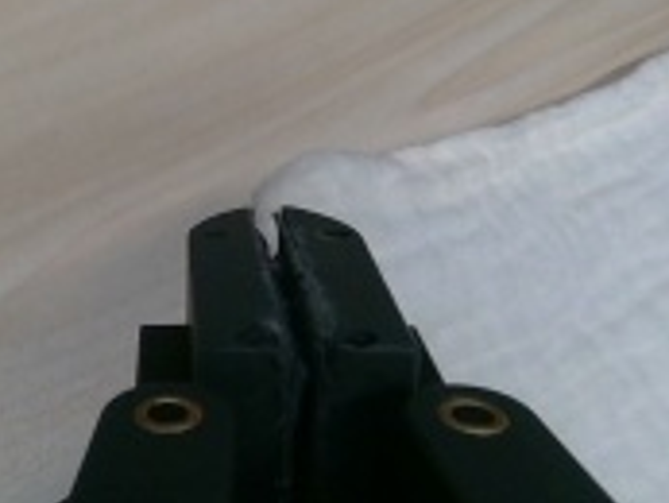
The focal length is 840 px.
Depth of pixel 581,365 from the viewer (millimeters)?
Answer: ~158 millimeters.
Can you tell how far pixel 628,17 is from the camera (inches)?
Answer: ~7.8 inches.
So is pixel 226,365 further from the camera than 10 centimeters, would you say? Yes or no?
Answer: No.
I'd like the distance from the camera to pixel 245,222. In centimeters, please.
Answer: ~11.0 centimeters.
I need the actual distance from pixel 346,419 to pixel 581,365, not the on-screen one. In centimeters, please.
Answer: ~8.8 centimeters.
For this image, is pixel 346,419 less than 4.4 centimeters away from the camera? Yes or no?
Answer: No.
